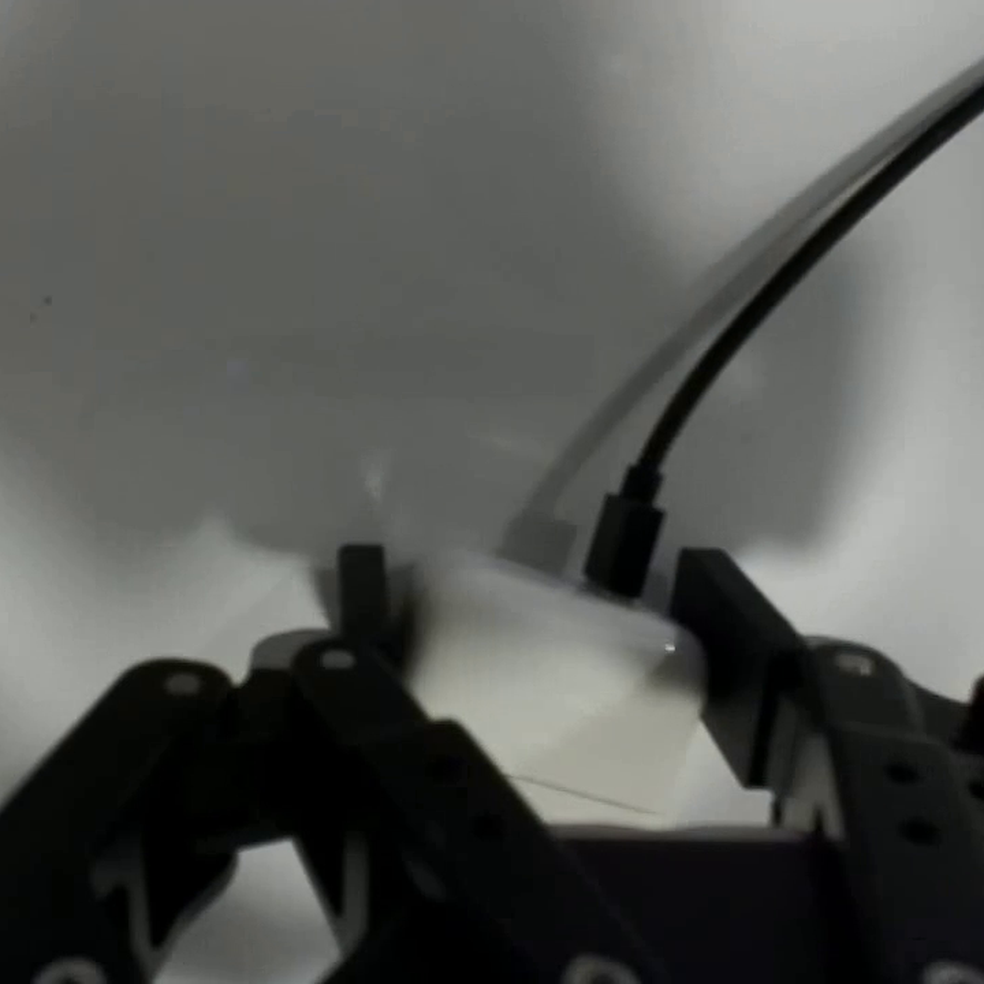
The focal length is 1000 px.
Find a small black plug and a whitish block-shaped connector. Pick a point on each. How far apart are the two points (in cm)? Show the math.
Small black plug: pixel (625, 545), depth ≈ 16.0 cm
Whitish block-shaped connector: pixel (556, 684), depth ≈ 14.9 cm
Offset across the image ≈ 2.4 cm
Depth offset = 16.0 - 14.9 = 1.1 cm
Straight-line distance = sqrt(offset across the image^2 + depth offset^2) = sqrt(2.4^2 + 1.1^2) = 2.6 cm
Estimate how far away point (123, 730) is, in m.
0.11
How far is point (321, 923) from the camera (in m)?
0.18
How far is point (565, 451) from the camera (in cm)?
17.3
